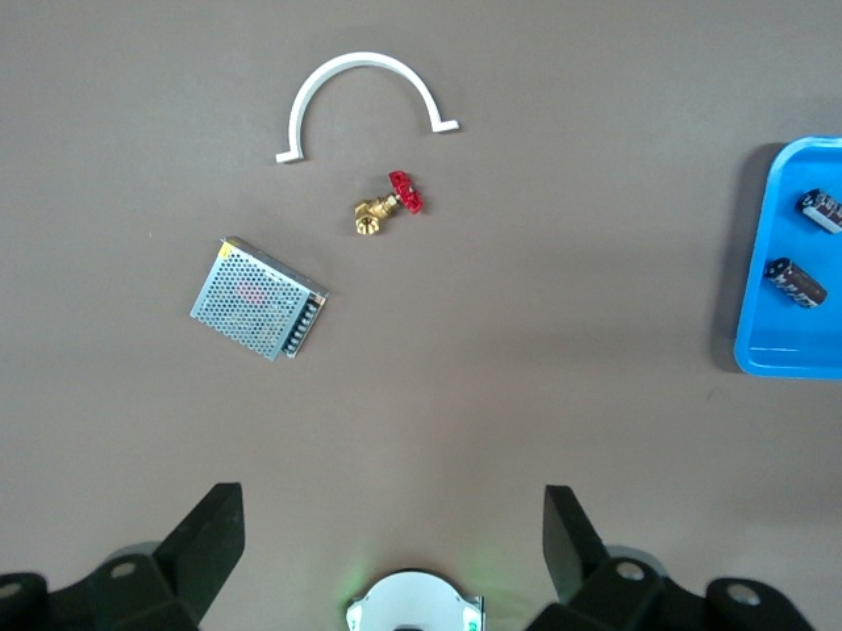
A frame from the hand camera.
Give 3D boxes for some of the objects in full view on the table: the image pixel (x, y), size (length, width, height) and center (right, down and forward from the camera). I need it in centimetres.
brass valve: [370, 214]; [7.6, 4.6, 4.6]; [-4.0, -12.2, 56.1] cm
metal power supply: [249, 296]; [12.8, 11.0, 3.8]; [-18.5, -1.8, 59.7] cm

